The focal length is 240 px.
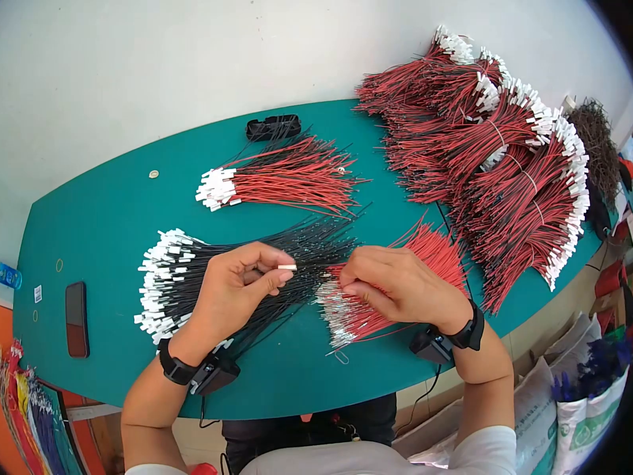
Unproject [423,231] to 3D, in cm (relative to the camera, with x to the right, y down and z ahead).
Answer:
(18.1, -0.9, 38.3)

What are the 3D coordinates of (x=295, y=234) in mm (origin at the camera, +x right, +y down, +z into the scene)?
(-32, -5, 376)

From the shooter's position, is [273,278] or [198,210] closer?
[273,278]

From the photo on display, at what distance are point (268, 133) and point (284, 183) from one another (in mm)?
125

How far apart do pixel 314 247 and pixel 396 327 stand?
17.1 cm

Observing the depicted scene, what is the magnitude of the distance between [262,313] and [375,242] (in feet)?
0.667

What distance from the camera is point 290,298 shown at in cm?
33.2

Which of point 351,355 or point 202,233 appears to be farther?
point 202,233

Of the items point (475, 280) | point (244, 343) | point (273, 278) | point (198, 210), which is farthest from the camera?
point (198, 210)

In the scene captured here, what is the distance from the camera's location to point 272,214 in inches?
15.52

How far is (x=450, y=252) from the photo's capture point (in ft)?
1.195

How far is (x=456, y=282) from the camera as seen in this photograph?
34.0 cm

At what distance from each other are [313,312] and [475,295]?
27.3 cm

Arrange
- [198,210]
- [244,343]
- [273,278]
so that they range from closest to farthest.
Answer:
[273,278] < [244,343] < [198,210]

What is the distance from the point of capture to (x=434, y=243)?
0.374 metres

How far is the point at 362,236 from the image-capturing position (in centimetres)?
37.9

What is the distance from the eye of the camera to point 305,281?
1.115 ft

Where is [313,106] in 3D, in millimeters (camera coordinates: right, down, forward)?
(-2, -296, 495)

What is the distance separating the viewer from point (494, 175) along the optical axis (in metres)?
0.323

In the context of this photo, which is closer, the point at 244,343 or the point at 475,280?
the point at 244,343

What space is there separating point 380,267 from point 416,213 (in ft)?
0.757

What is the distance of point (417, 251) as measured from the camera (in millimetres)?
365

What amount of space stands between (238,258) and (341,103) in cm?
45.2
